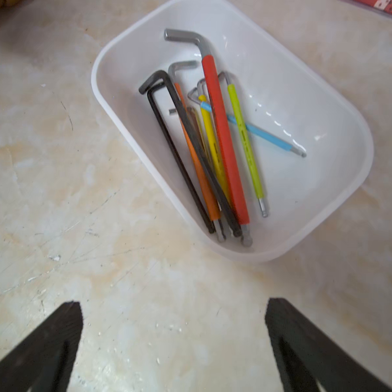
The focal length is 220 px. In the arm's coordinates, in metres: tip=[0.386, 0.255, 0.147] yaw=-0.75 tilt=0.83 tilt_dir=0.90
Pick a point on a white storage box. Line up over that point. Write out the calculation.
White storage box: at (324, 176)
Going straight down, the gripper lands at: (182, 298)
Gap right in the picture: about 0.145 m
Gap up in the picture: about 0.109 m
Picture right, in the arm's axes = (cos(yaw), sin(yaw)) = (cos(-0.75), sin(-0.75)) = (0.732, -0.682)
Picture up, in the arm's axes = (-sin(yaw), cos(yaw)) = (0.682, 0.732)
Move = gap right * picture right + gap up * picture up = 0.145 * (0.732, -0.682) + 0.109 * (0.682, 0.732) = (0.180, -0.019) m
Goal = tip + move = (0.386, 0.255) + (0.180, -0.019) = (0.566, 0.236) m
Length of the move = sqrt(0.180^2 + (-0.019)^2) = 0.181 m
Lined up before the move (within 0.02 m)? 0.181 >= 0.02, so no
